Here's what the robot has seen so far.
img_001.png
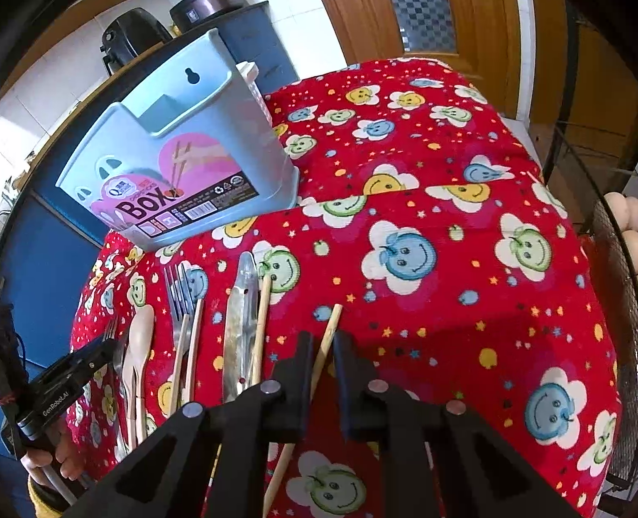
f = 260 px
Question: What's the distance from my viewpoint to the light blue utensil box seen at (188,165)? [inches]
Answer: approx. 5.4 inches

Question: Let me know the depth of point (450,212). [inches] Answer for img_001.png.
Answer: approx. 4.8 inches

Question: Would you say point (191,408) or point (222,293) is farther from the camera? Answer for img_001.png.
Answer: point (222,293)

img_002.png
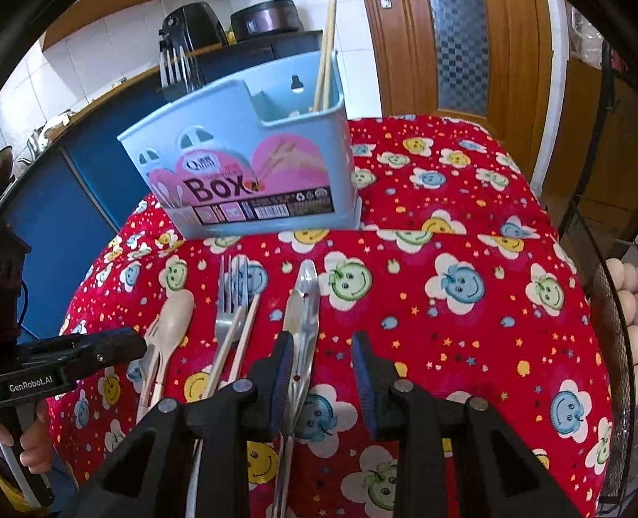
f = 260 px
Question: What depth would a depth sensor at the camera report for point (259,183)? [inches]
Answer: approx. 6.8 inches

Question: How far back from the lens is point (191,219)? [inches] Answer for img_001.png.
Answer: approx. 7.1 inches

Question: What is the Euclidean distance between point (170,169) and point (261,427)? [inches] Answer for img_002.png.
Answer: approx. 7.6 inches

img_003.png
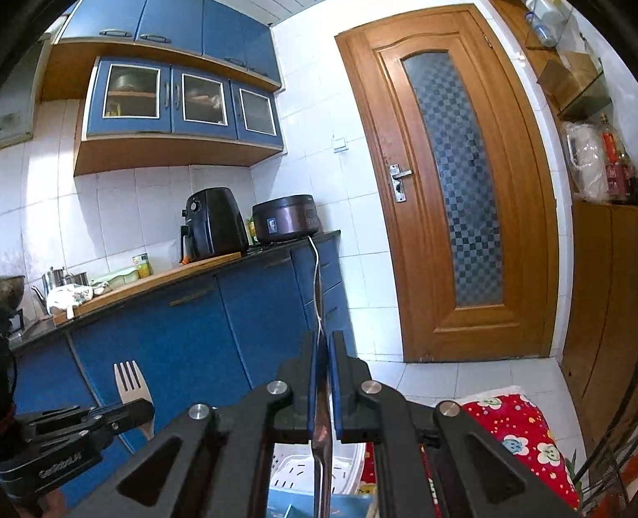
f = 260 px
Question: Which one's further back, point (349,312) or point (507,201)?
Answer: point (349,312)

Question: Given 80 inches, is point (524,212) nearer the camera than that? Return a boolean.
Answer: true

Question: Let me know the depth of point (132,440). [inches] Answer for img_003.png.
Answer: approx. 14.8 inches

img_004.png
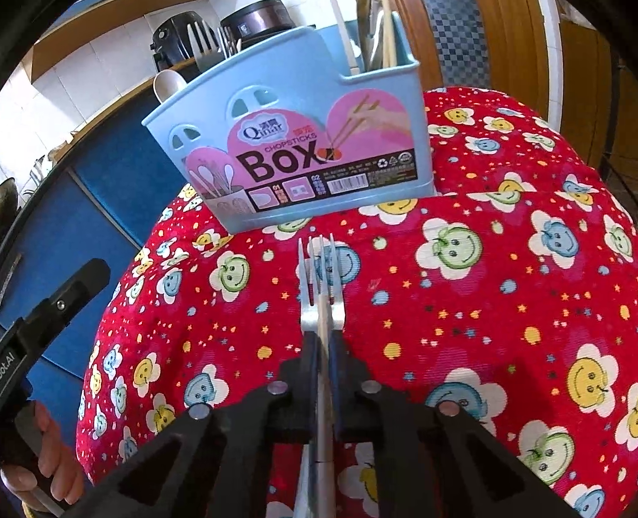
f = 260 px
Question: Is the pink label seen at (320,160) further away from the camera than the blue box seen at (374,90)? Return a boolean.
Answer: true

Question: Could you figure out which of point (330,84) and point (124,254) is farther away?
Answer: point (124,254)

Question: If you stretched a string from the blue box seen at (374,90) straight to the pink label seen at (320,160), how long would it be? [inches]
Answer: approx. 2.2 inches

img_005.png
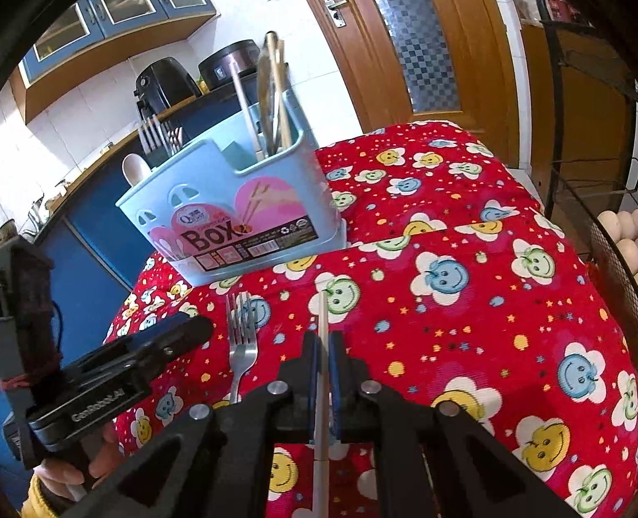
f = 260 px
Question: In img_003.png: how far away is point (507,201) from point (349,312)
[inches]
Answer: approx. 40.1 inches

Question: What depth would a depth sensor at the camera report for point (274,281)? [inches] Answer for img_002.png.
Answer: approx. 7.0 inches

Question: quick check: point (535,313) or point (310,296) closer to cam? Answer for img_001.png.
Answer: point (535,313)

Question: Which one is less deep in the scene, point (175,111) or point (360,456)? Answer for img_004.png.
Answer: point (360,456)

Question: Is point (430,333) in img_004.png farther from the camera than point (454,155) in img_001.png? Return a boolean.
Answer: false

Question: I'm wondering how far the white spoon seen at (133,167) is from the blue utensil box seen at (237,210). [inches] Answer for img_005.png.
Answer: approx. 6.2 inches

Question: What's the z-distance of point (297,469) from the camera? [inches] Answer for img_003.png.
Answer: approx. 8.8 inches

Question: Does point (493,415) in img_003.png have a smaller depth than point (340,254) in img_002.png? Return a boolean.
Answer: false

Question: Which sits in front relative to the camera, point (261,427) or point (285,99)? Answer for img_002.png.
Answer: point (261,427)

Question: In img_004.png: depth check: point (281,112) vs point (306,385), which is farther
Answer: point (281,112)

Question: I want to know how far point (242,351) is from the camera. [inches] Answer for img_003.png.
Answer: approx. 29.7 inches

